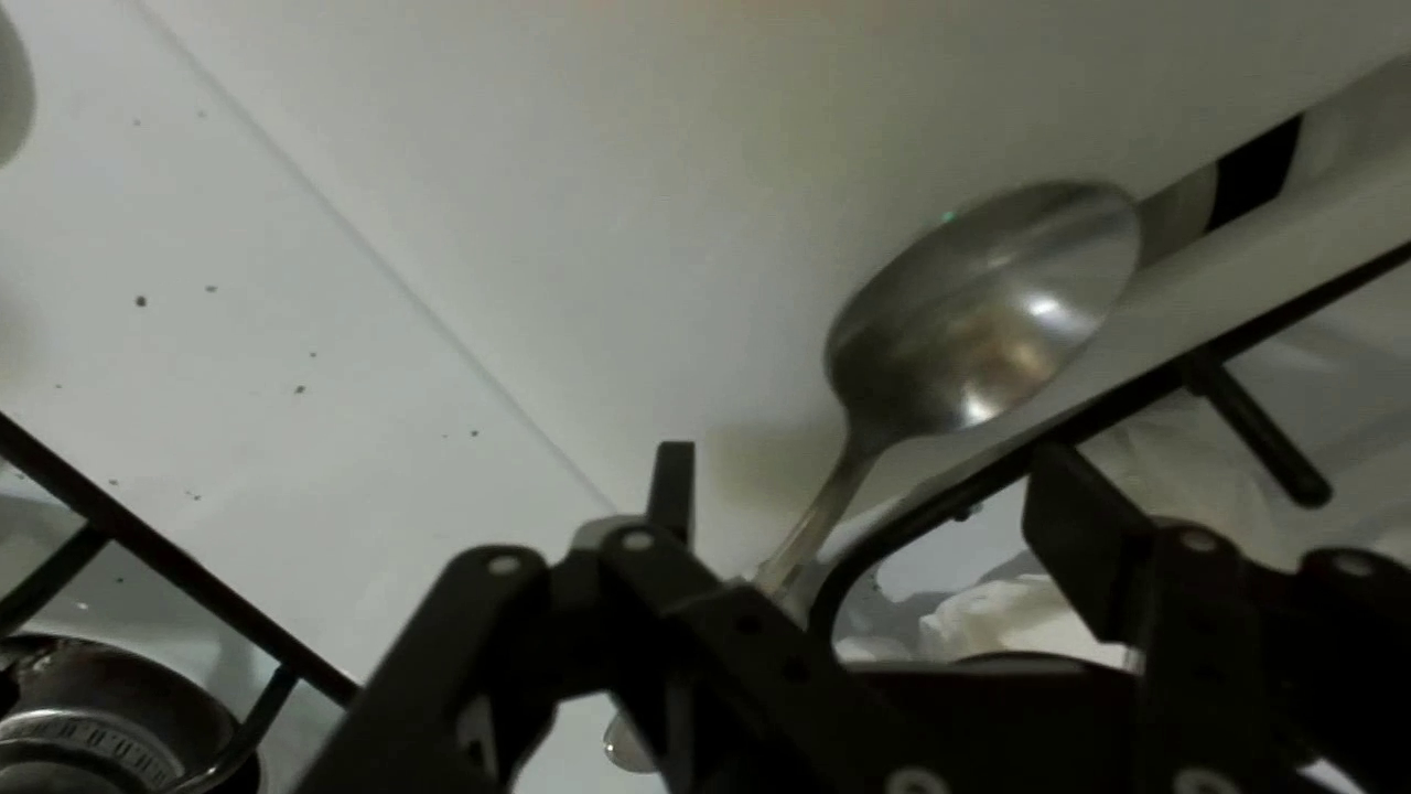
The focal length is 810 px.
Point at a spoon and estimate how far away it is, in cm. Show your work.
Pixel: (957, 332)
Edge pixels: (857, 292), (971, 426)
Span in pixels = √((971 − 857)² + (426 − 292)²) = 176 px
Real span ≈ 3.0 cm
Distance = focal length × real span ÷ span in pixels = 810 × 3.0 ÷ 176 = 13.8 cm
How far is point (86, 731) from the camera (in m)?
0.24
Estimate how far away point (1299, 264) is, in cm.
15.1
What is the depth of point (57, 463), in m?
0.18
